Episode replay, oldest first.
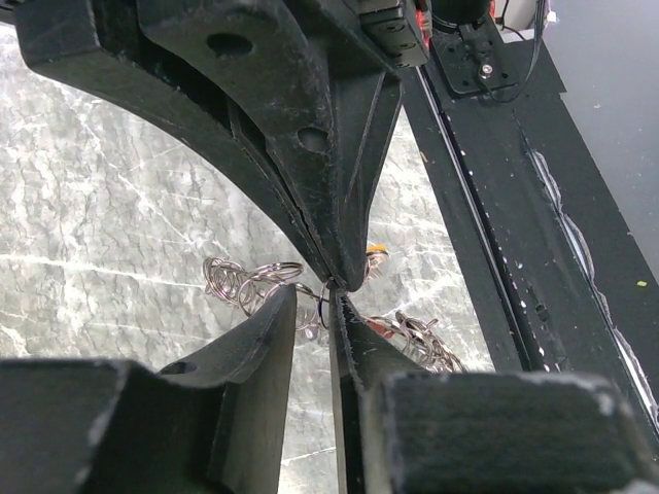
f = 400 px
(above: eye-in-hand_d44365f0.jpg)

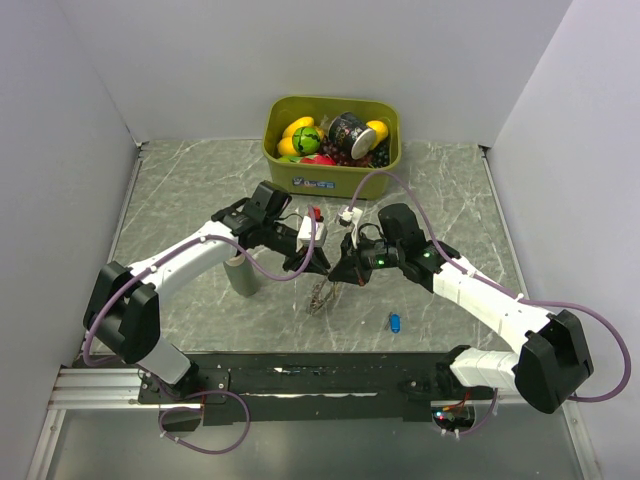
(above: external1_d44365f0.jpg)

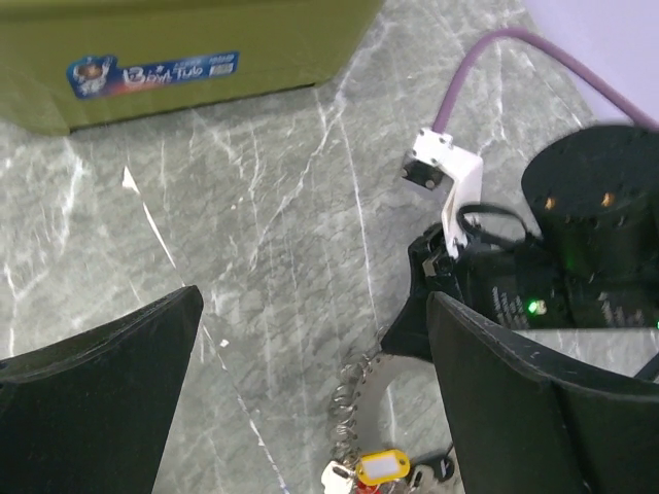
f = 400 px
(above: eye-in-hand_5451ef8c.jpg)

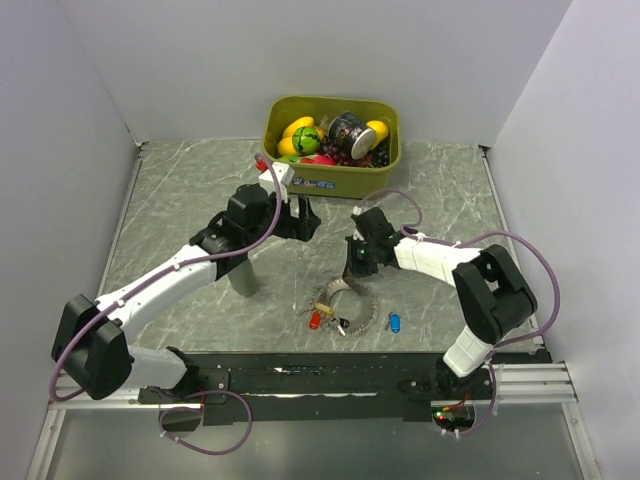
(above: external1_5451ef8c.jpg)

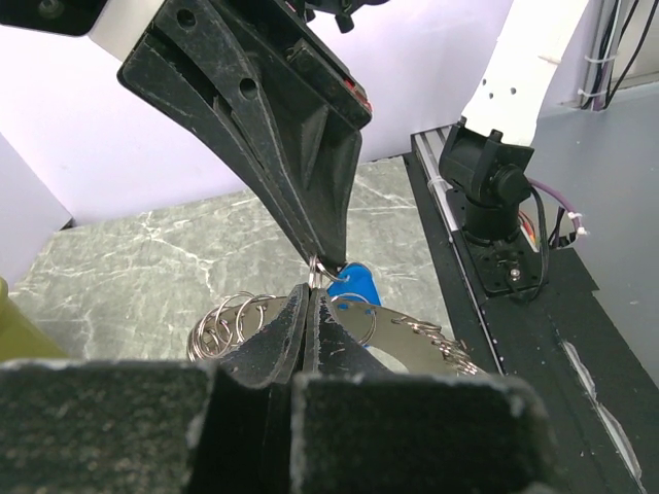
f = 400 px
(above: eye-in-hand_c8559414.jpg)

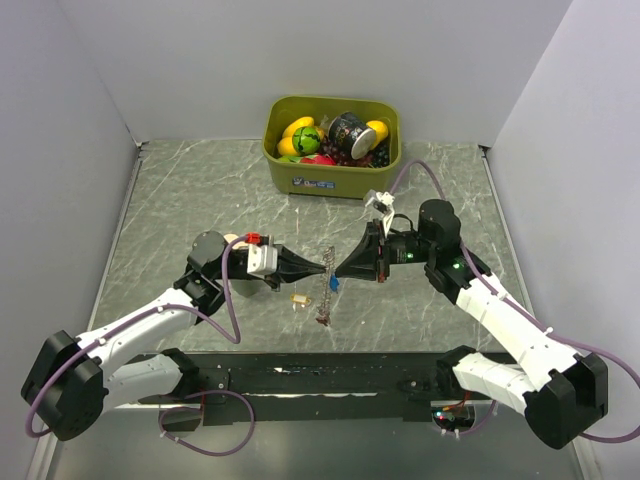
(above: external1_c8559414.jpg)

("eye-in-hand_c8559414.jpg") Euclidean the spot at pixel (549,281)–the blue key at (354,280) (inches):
14
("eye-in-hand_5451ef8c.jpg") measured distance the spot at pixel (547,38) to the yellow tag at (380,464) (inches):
25
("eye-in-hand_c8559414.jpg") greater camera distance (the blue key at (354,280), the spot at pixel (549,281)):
spot at pixel (549,281)
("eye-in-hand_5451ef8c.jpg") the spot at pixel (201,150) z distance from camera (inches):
15
